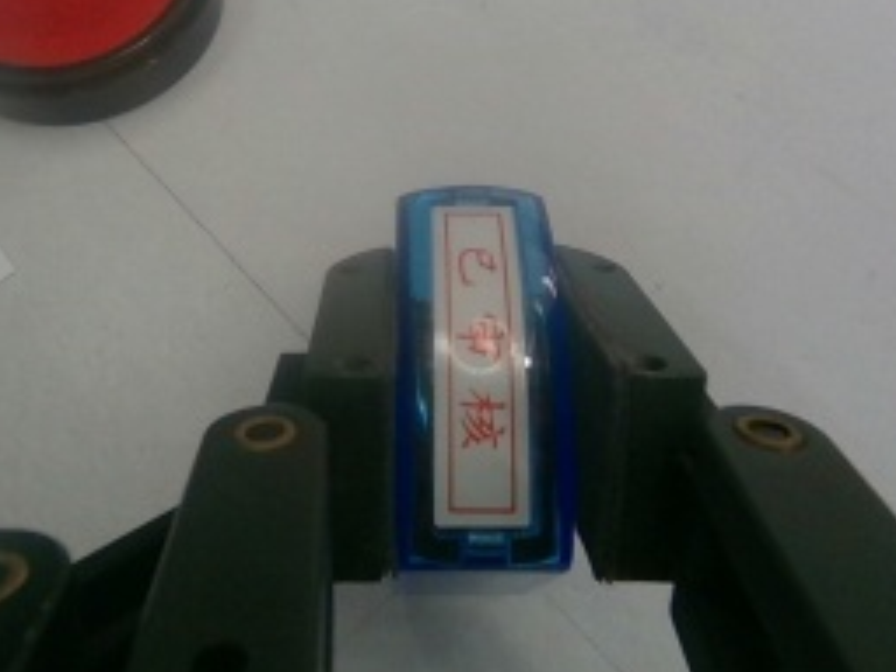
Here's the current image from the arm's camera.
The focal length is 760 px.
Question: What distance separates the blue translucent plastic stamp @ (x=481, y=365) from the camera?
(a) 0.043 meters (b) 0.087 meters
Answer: (b) 0.087 meters

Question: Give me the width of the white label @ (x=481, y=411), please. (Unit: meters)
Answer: 0.010 meters.

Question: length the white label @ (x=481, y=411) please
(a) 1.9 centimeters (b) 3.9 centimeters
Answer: (b) 3.9 centimeters

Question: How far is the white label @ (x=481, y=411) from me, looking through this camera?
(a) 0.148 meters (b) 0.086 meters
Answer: (b) 0.086 meters

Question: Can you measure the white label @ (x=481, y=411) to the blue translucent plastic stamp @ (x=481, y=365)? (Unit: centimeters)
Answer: 0.5 centimeters.

